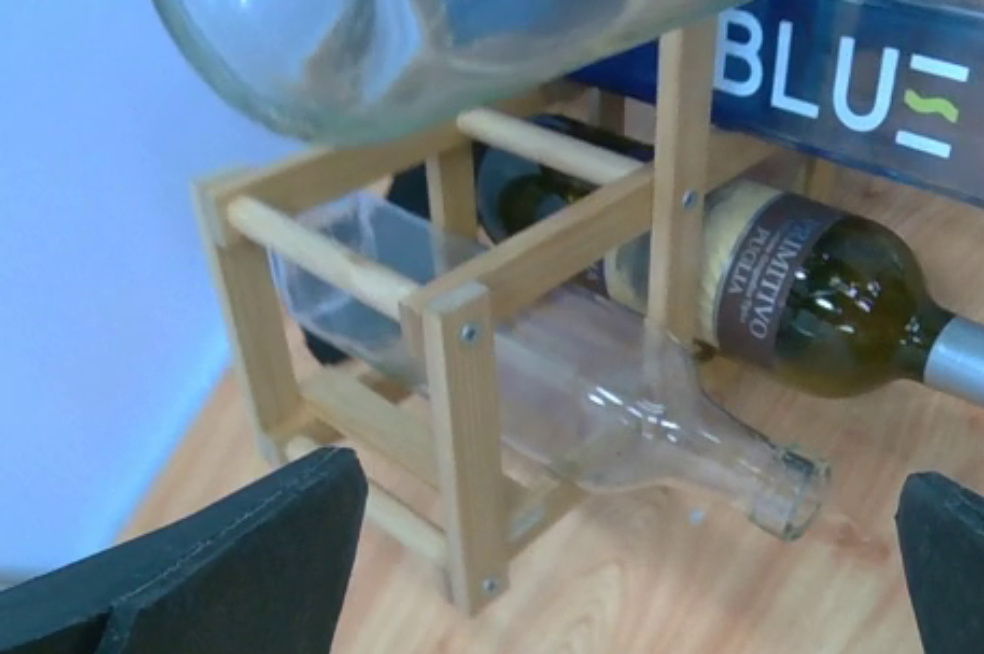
Prompt: is the green wine bottle more right than the gripper fingers
Reply YES or NO.
Response: YES

Prompt: What's the left-right separation from the fingertips to the rack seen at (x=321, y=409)?
Response: left 127 mm

Prompt: From the fingertips, how far forward (along the gripper axis) is the green wine bottle?
Response: 160 mm

Prompt: How far forward of the tool tip is the rack, along the tool axis?
Response: 142 mm

